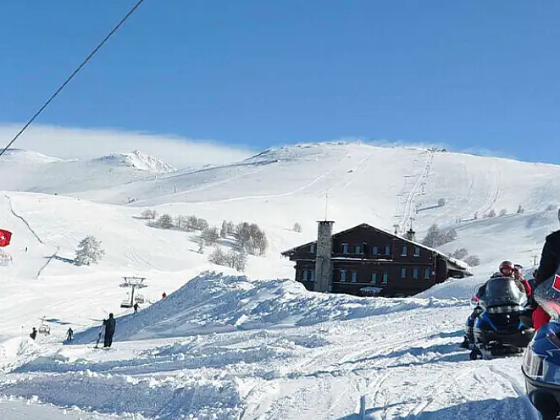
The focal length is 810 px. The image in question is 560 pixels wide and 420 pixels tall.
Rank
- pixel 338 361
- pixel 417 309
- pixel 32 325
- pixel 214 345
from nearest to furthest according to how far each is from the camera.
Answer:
pixel 338 361 → pixel 214 345 → pixel 417 309 → pixel 32 325

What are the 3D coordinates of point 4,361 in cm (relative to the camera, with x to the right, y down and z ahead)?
(-1134, 624, 3276)

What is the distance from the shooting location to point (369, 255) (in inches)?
2482

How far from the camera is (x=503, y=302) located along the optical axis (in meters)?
14.8

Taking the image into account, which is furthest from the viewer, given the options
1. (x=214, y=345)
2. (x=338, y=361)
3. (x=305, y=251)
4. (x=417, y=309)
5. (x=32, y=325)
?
(x=305, y=251)

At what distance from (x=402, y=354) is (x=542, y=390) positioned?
38.8ft

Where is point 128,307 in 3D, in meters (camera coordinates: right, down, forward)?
(-10.99, 7.10, 58.06)

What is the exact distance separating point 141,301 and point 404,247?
21.0m

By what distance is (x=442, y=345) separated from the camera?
60.3 feet

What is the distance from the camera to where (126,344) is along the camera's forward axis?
31.5 metres

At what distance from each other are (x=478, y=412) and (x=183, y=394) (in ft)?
14.8

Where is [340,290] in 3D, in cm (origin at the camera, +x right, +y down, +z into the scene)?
(466, 623, 6313)

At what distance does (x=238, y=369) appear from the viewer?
50.1 ft

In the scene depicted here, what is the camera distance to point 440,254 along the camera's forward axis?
64096 millimetres

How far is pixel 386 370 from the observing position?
12486 mm

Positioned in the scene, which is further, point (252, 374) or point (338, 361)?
point (338, 361)

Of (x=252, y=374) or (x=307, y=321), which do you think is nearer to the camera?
(x=252, y=374)

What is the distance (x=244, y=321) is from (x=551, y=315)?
2677 cm

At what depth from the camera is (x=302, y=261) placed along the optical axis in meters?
63.1

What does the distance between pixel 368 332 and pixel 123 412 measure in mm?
13648

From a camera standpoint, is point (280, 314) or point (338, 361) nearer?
point (338, 361)

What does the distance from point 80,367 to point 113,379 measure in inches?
445

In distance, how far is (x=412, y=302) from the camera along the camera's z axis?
3089cm
